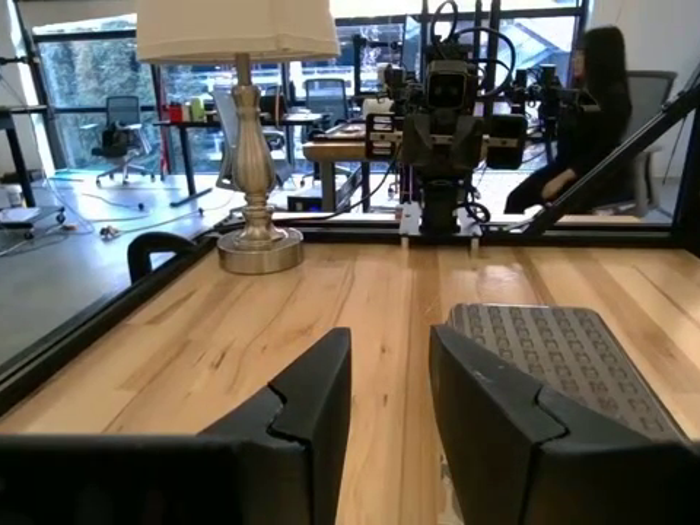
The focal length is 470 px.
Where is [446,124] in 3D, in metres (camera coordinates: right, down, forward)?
(0.114, -0.162, 0.555)

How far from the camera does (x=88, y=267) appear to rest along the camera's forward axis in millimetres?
2904

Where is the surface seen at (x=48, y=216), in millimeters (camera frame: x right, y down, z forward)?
(-2283, -348, 3556)

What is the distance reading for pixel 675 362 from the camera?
422mm

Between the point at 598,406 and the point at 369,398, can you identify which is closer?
the point at 598,406

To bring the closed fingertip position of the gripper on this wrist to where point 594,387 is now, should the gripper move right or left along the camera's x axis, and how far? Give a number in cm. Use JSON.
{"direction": "right", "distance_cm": 14.2}

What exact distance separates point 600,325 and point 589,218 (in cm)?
49.7

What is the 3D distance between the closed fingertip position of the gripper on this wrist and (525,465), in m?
0.051

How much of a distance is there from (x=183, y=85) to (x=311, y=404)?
5075mm

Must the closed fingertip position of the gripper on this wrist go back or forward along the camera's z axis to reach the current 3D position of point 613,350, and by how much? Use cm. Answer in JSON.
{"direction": "forward", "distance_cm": 22.2}

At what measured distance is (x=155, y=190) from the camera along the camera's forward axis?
4.512m

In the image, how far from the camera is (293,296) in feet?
1.900

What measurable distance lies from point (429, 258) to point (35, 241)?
144.86 inches

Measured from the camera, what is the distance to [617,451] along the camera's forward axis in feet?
0.142

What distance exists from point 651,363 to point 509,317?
0.155 metres

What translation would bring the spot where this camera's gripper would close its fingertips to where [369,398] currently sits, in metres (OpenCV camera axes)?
(0.006, 0.093, 0.280)

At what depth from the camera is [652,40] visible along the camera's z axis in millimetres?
3557

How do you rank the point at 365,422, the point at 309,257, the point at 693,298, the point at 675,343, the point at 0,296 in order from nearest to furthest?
the point at 365,422, the point at 675,343, the point at 693,298, the point at 309,257, the point at 0,296

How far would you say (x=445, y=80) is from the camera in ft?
1.803

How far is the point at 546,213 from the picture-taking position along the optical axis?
0.734 m

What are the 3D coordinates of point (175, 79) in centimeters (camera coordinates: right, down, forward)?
(-168.0, -176.3, 454.6)

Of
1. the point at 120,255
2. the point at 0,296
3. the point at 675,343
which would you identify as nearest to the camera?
the point at 675,343

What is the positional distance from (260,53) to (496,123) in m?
0.280

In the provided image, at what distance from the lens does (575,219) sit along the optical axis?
31.23 inches

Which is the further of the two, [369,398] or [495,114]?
[495,114]

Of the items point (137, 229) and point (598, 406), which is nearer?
point (598, 406)

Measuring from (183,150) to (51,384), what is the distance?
439.6 centimetres
